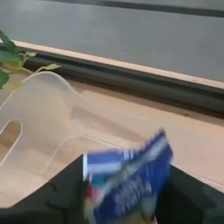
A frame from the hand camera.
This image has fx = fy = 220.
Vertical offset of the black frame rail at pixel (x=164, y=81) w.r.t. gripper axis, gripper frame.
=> 0.016 m up.
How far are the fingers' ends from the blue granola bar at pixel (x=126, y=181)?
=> 0.033 m.
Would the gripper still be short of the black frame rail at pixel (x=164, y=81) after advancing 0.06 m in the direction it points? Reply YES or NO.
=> YES.
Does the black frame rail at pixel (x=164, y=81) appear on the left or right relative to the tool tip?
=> Right.
